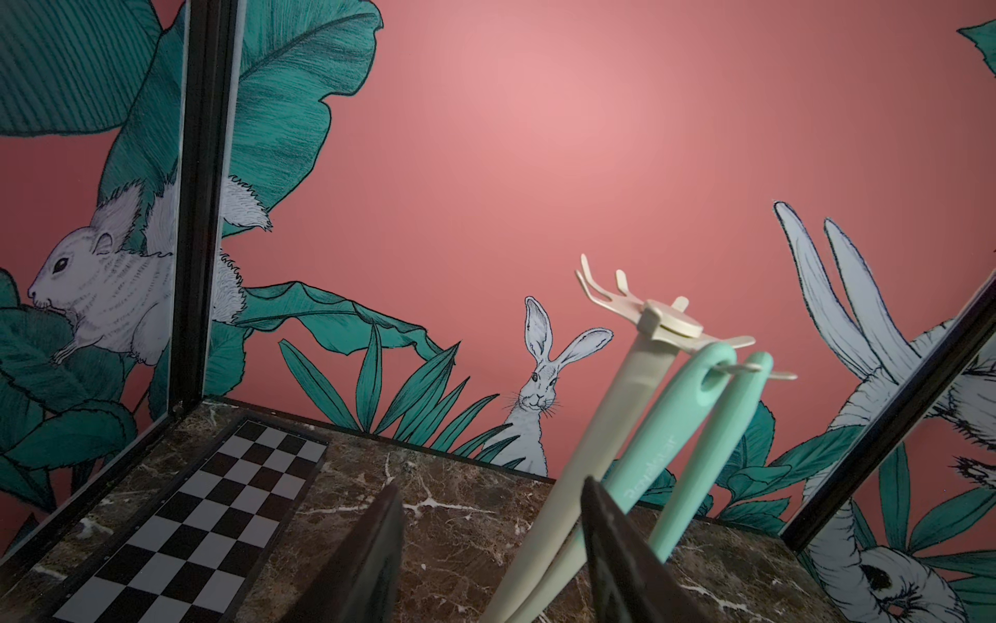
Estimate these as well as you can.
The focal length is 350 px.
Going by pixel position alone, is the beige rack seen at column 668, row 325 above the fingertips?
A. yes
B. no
A.

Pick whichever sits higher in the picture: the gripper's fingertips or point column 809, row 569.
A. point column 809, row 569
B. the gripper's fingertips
B.

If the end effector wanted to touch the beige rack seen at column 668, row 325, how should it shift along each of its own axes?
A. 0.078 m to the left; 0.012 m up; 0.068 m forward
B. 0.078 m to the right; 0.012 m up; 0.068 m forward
B.

